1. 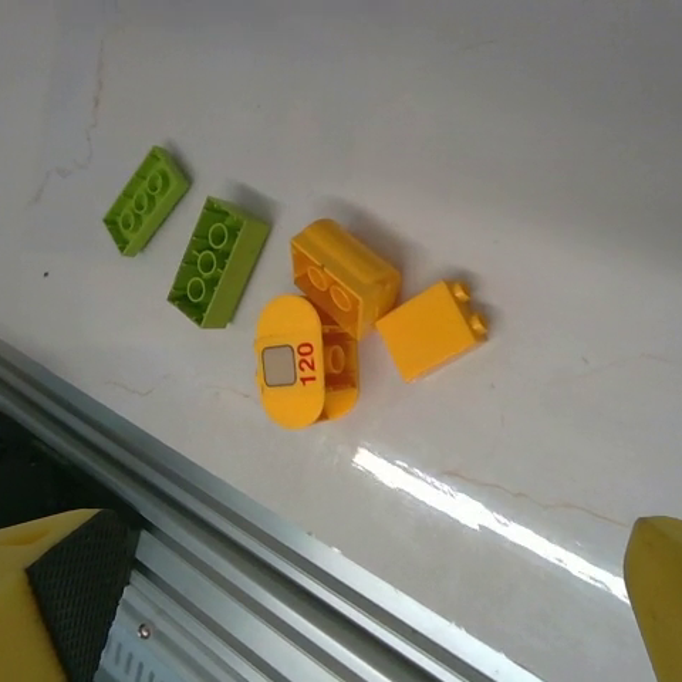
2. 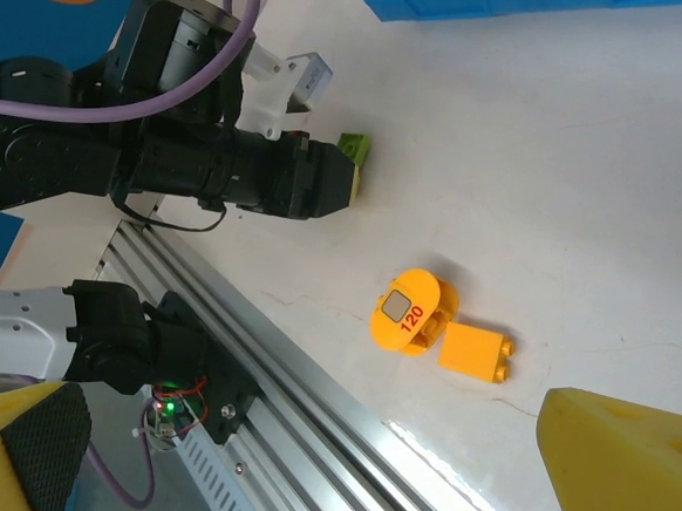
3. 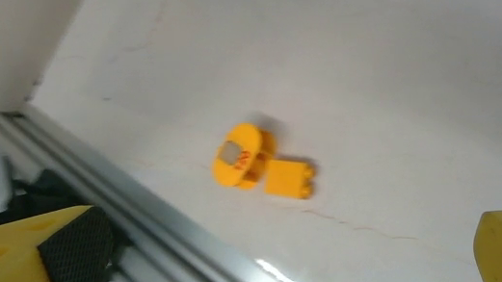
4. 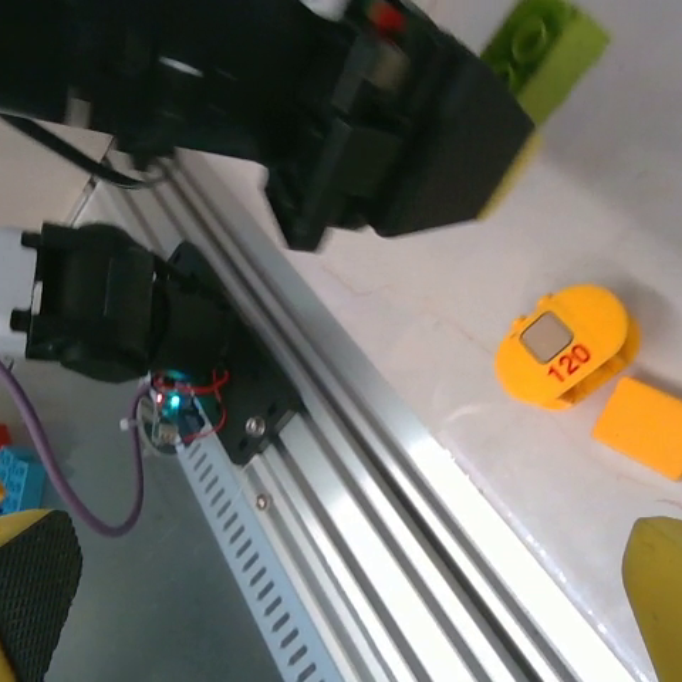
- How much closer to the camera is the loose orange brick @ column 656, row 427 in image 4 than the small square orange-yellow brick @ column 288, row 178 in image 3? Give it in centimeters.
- 10.4 cm
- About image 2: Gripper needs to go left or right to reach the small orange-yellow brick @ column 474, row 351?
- Right
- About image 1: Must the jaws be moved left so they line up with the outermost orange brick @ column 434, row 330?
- No
